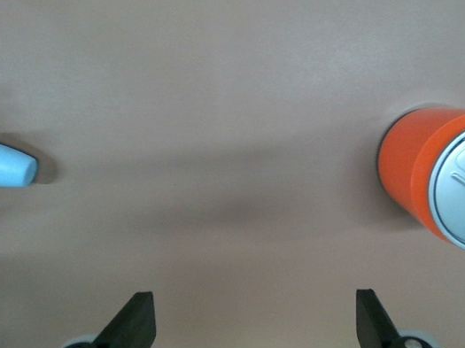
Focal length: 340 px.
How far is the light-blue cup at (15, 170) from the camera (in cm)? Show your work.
Actual size ~ 6.4 cm
Edges: (15, 150), (15, 187)
Apparent size = 187 - 150 = 37 px
Distance = focal length * actual size / apparent size = 340 * 6.4 / 37 = 58.8 cm
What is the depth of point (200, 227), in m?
0.639
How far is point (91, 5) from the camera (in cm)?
55.9
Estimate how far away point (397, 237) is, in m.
0.633
